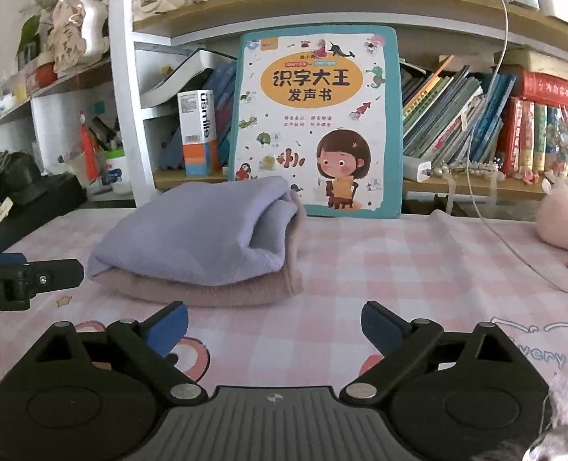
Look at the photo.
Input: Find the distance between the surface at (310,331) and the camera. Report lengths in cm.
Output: 20.8 centimetres
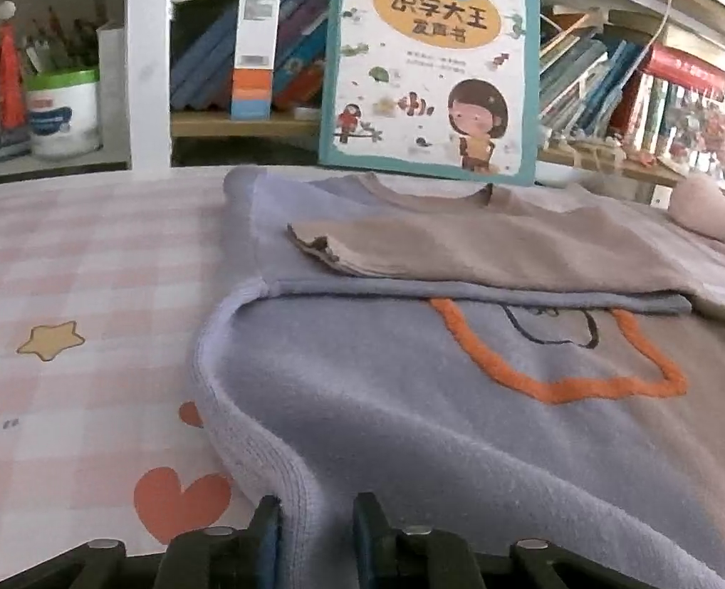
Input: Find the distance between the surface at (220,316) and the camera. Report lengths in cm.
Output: 22.8 centimetres
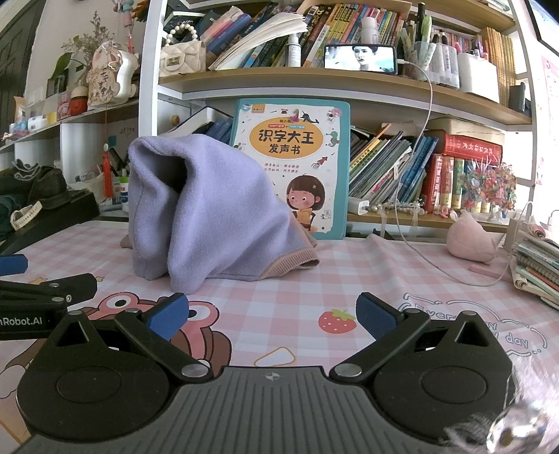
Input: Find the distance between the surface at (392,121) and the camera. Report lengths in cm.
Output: 58.8 centimetres
